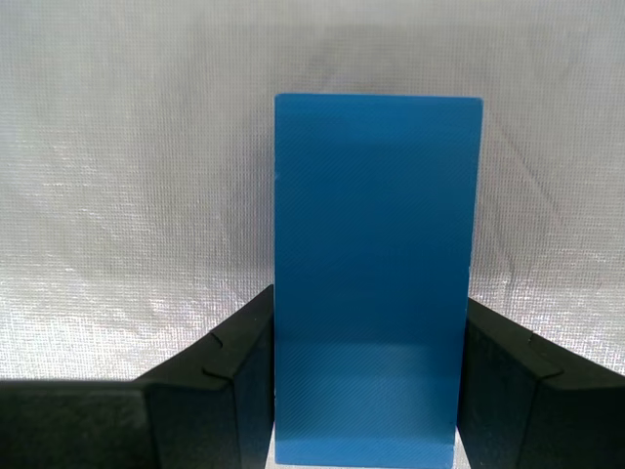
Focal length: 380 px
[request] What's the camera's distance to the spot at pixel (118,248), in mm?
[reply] about 118 millimeters
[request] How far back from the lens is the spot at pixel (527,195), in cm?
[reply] about 10.9 centimeters
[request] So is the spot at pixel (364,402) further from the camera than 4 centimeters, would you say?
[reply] yes
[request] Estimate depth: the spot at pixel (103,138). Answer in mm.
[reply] about 114 millimeters
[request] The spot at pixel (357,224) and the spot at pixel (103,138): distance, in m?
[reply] about 0.086 meters
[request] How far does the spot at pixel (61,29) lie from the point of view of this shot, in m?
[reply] about 0.110 meters
